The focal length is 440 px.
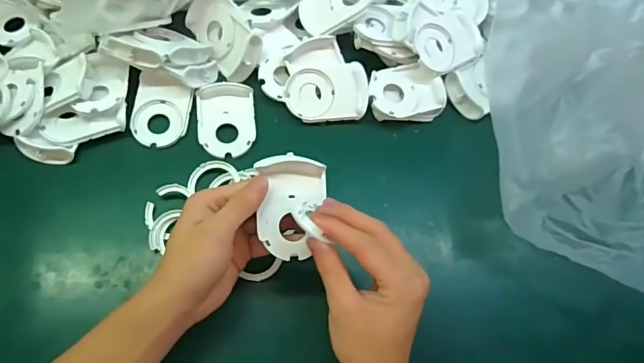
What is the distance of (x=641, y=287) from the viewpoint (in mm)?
386

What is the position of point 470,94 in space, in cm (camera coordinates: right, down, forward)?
(16.2, -9.4, 50.8)

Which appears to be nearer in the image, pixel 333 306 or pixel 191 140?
pixel 333 306

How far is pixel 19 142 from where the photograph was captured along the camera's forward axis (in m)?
0.419

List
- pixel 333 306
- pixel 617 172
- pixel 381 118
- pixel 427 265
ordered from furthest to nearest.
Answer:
pixel 381 118 → pixel 427 265 → pixel 617 172 → pixel 333 306

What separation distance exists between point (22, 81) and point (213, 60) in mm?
193

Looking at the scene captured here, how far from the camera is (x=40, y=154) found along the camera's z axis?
1.368ft

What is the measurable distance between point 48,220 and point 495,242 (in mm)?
429

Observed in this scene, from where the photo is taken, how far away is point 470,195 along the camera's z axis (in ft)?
1.511

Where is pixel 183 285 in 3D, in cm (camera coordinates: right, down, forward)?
(-9.7, 7.3, 30.2)

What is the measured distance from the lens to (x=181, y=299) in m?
0.304

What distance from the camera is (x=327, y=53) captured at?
478 millimetres

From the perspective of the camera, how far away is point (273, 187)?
35.1 centimetres

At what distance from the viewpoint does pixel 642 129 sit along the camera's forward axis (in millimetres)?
361

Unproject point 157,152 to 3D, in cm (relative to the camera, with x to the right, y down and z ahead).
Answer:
(-16.7, -2.9, 44.2)

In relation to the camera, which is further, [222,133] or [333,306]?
[222,133]

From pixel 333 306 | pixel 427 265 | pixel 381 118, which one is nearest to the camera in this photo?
pixel 333 306

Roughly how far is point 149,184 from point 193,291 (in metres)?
0.156

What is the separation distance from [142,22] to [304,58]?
17.3cm

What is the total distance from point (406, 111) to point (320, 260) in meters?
0.222

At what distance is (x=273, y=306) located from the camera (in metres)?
0.387

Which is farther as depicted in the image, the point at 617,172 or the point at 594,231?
the point at 594,231

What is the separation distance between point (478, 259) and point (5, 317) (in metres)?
0.431
